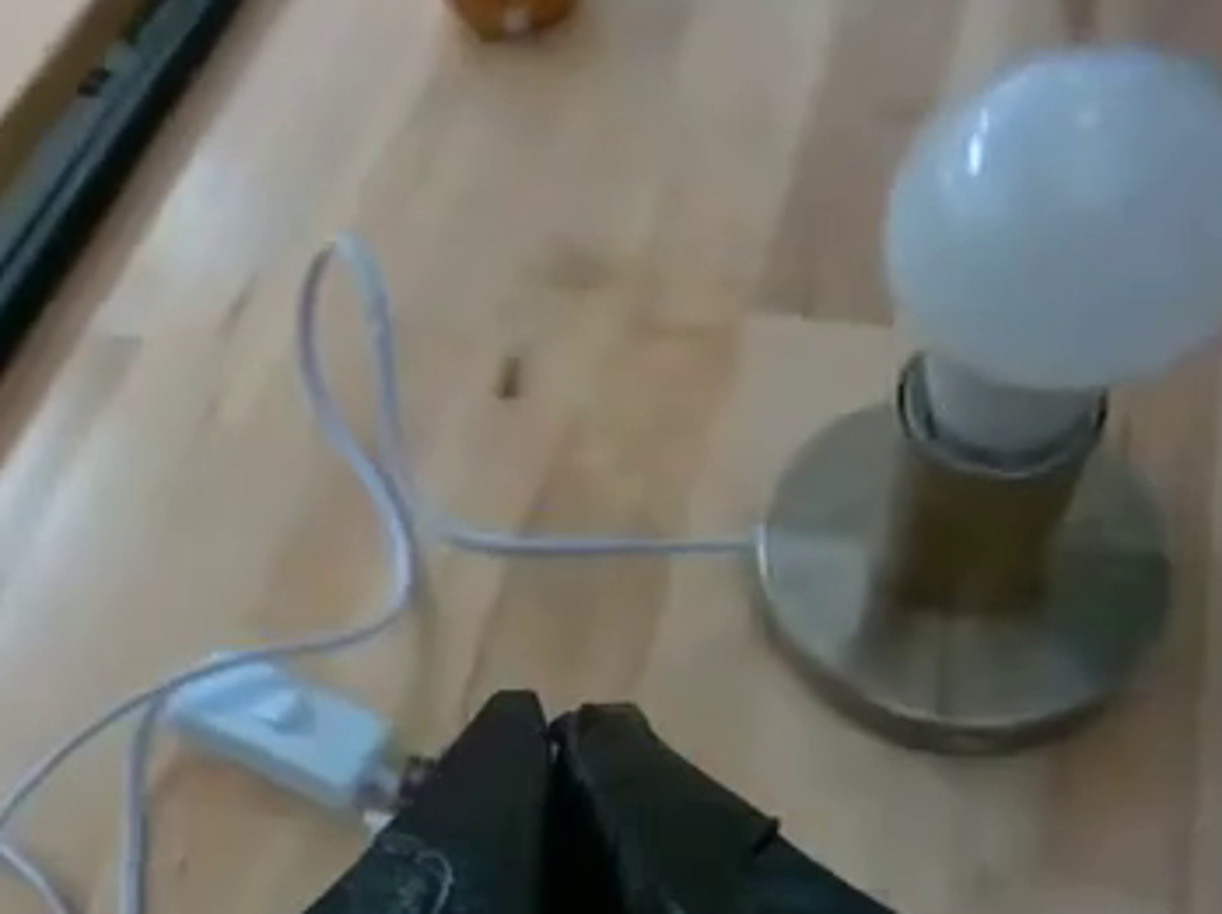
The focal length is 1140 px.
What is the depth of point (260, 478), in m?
0.38
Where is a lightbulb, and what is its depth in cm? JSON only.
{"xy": [1076, 225], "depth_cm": 19.2}
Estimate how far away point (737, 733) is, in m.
0.29
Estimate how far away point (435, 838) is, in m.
0.07
